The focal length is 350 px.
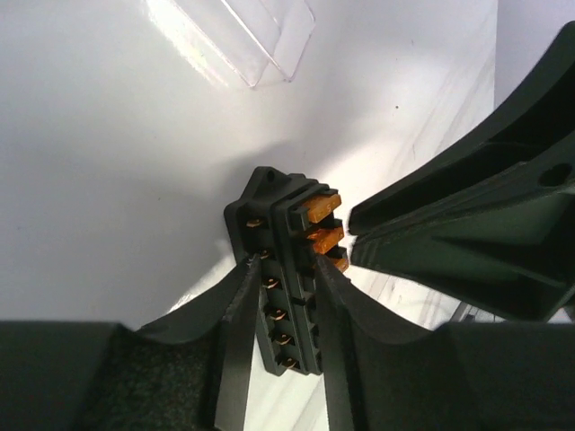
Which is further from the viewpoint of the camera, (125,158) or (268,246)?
(268,246)

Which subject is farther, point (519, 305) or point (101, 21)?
point (519, 305)

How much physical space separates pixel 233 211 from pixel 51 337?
119 mm

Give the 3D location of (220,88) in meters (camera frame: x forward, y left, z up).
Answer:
(0.149, 0.029, 0.055)

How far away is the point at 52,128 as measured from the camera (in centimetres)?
10.4

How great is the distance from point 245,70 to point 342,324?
0.402ft

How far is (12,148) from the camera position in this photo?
9.7 centimetres

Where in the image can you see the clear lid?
(242, 31)

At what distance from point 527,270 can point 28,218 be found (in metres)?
0.173

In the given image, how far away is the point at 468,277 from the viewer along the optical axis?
0.153m

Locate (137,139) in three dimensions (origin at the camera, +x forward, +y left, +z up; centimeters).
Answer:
(12.4, 5.3, 2.7)

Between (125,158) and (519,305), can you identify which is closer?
(125,158)

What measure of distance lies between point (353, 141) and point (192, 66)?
0.422 ft

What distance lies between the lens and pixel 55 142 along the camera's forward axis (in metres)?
0.105

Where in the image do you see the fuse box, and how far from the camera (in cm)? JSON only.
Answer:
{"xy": [275, 202], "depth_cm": 15.1}

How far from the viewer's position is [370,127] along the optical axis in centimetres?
25.2

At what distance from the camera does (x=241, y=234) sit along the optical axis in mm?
155

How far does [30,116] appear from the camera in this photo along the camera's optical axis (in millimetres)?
100

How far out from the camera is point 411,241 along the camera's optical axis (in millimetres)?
147
